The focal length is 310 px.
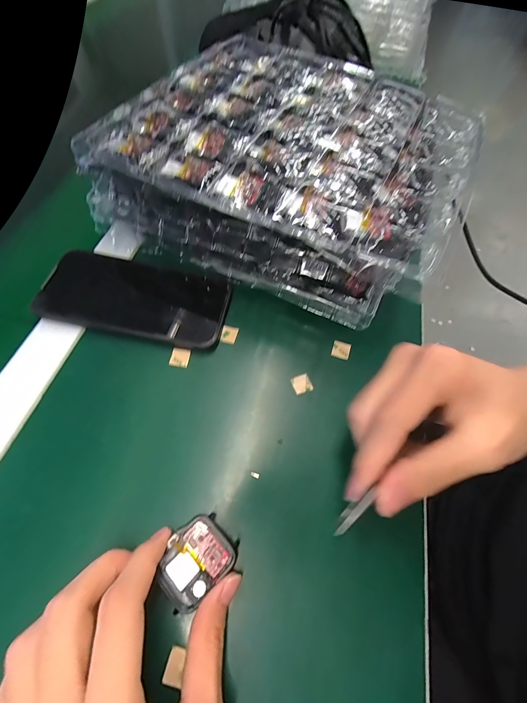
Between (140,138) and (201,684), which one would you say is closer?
(201,684)

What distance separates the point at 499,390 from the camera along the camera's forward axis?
177mm

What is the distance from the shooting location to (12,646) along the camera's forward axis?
140 mm

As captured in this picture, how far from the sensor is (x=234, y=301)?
0.988 ft

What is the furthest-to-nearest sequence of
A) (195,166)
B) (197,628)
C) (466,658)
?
(466,658)
(195,166)
(197,628)

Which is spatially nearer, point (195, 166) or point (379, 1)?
point (195, 166)

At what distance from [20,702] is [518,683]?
37.4 centimetres

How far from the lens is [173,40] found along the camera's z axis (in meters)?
1.110

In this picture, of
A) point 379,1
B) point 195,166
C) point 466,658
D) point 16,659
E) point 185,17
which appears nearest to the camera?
point 16,659

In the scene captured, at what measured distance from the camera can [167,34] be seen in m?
1.108

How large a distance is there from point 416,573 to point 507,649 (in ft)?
0.596

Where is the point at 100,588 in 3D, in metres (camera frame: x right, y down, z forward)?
(-0.083, 0.121, 0.157)

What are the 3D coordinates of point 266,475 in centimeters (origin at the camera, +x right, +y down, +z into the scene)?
(0.3, 11.4, 28.1)

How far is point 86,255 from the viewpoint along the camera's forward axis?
0.979 feet

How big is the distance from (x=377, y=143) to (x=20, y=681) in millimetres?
406

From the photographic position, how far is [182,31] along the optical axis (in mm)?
1073

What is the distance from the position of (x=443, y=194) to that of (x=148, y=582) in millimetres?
325

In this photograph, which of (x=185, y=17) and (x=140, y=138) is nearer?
(x=140, y=138)

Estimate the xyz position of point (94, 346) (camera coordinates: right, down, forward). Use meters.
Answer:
(-0.142, -0.004, 0.259)

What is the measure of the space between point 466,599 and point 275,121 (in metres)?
0.516

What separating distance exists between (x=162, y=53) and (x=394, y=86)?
132.9 centimetres

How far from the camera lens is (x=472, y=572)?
32.7 centimetres

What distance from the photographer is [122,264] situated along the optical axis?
29.8cm
